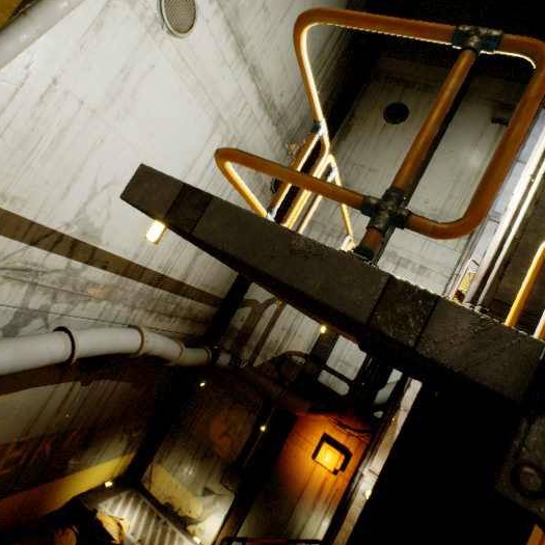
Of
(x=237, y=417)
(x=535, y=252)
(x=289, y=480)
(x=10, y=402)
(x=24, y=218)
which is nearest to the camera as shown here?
(x=535, y=252)

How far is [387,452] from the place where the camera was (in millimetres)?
6556

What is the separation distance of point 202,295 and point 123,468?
19.4ft

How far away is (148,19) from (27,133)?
8.53 ft

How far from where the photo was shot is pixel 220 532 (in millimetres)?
9558

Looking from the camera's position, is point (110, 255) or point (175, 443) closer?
point (110, 255)

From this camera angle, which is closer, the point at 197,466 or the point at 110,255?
the point at 110,255

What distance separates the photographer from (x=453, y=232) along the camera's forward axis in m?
1.35

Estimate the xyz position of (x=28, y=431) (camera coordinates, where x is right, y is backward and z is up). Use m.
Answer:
(-4.85, -6.92, -3.16)

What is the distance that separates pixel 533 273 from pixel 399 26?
2227 millimetres

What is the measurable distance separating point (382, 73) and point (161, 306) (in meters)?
11.1

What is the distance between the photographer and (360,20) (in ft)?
5.88

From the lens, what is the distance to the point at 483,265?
10.8 ft

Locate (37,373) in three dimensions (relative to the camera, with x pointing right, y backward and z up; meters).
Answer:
(-4.40, -6.49, -1.89)

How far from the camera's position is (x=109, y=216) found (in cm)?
627

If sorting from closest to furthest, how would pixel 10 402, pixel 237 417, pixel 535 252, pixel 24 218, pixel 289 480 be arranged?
pixel 535 252
pixel 24 218
pixel 10 402
pixel 289 480
pixel 237 417

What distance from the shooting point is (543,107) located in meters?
7.24

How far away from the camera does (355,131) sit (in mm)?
11547

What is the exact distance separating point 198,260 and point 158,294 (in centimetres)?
142

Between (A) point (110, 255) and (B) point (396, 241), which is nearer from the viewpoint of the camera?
(A) point (110, 255)

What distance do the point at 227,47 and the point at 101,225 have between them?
440 cm

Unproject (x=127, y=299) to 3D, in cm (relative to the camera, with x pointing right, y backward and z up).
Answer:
(-322, -756, -60)

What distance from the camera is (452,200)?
990 cm
